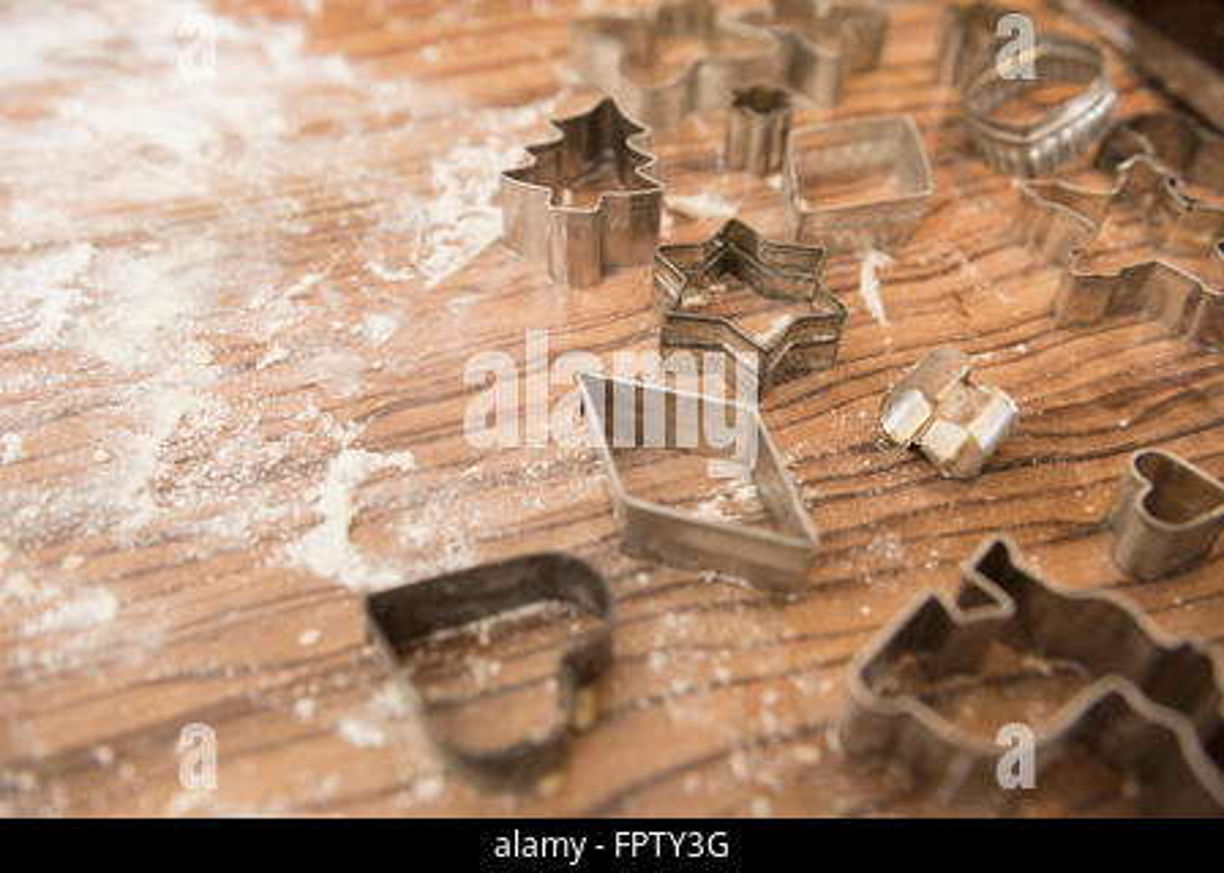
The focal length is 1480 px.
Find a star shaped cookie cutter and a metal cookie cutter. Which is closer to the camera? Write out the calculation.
Star shaped cookie cutter: at (761, 282), depth ≈ 37.3 cm
Metal cookie cutter: at (483, 604), depth ≈ 30.2 cm
Compare the depths: 30.2 < 37.3
Closer: metal cookie cutter
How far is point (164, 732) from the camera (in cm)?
28.6
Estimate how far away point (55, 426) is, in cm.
34.1
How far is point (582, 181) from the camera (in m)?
0.410
